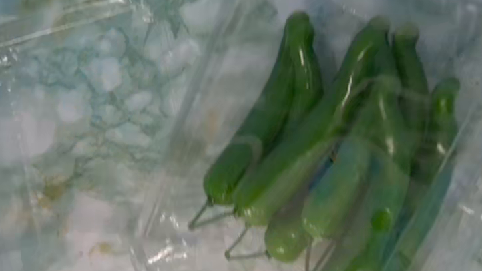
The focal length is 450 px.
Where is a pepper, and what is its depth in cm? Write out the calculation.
Pixel: (271, 184)
Edge pixels: (243, 219), (387, 40)
Apparent span = √((387 − 243)² + (219 − 40)²) = 230 px
True span ≈ 10.1 cm
Depth = focal length × true span ÷ apparent span = 450 × 10.1 ÷ 230 = 19.8 cm
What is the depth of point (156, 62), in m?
0.276
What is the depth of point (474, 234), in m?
0.205
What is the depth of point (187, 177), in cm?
26.7
